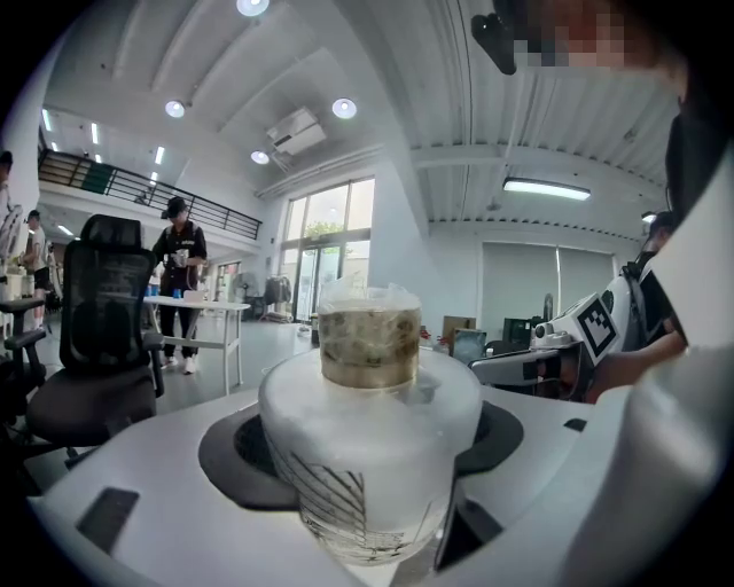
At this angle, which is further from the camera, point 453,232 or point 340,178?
point 340,178

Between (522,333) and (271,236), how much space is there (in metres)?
7.356

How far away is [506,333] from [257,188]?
8.690 m

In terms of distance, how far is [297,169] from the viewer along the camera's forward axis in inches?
192.55

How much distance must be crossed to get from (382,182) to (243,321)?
18.166 ft

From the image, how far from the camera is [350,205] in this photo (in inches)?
181.61

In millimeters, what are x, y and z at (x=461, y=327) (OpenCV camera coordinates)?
(1794, 614, 2988)

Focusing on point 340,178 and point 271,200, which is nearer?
point 340,178

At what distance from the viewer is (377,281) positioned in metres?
3.778

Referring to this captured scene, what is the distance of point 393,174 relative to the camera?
3.755m

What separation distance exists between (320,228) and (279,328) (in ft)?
10.327

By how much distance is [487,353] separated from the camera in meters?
2.431

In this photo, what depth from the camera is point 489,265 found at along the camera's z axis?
9.672ft

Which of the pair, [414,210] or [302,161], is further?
[302,161]

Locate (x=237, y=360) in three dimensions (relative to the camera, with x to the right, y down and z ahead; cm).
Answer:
(-113.6, 58.8, 128.9)

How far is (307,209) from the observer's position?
211.67 inches

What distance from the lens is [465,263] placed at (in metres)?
3.114

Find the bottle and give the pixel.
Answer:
(369, 437)
